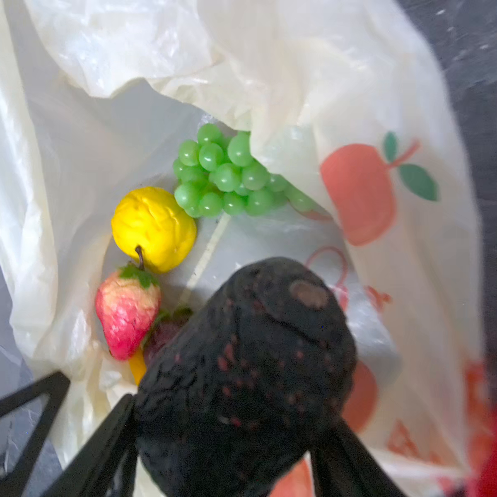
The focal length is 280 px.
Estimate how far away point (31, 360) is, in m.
0.205
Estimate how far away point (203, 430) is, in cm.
7.1
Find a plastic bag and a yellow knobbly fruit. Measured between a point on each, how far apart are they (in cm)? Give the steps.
Plastic bag: pixel (322, 75), depth ≈ 11.1 cm
Yellow knobbly fruit: pixel (151, 223), depth ≈ 22.7 cm
Gap in the image plane ≈ 11.0 cm
Depth gap = 22.7 - 11.1 = 11.6 cm
Total distance = √(gap in the image plane² + depth gap²) = √(11.0² + 11.6²) = 16.0 cm
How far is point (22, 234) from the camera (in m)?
0.145
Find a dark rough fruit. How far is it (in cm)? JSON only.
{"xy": [245, 387], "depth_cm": 6.8}
